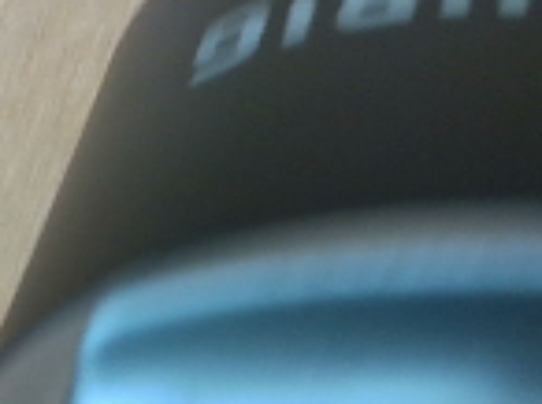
Could you estimate how far the spot at (250, 79) is from the camera, in inches?
4.5
Could you estimate how far the KEURIG lettering seen at (469, 12) is from the camera, in inches?
4.5
Could you estimate how far the spot at (35, 20) is from the camera, in inches?
15.7
Could you estimate how far the spot at (213, 213) is from the camera, in inches?
3.8
Could you estimate how far the spot at (87, 253) is from the camera, in inches?
4.0
Could you estimate how far the spot at (339, 227) is from the camera, in inches?
3.5
